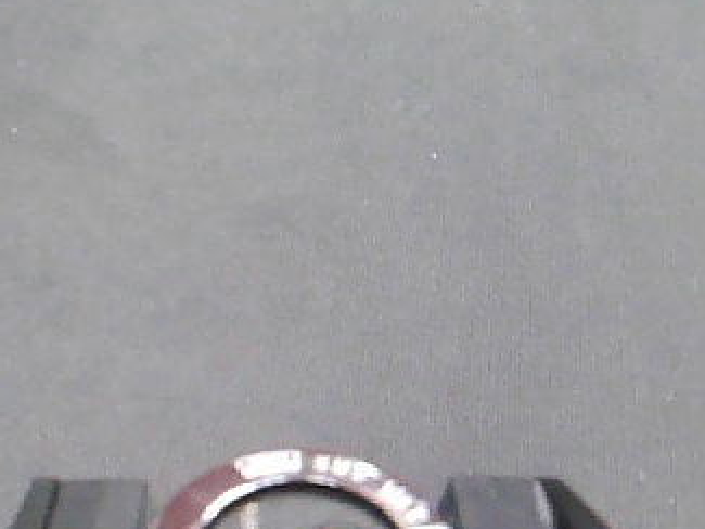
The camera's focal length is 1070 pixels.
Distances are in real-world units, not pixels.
* **spatial distance point (688, 302) to point (434, 263):** 132 millimetres.
* **less depth (point (562, 72) vs point (517, 343)):** Point (517, 343).
* **depth offset point (664, 20) relative to point (434, 263):** 169 millimetres.
* **3D distance between point (562, 72) and point (317, 16):** 173 millimetres.
* **camera range to point (317, 16):** 753 millimetres.
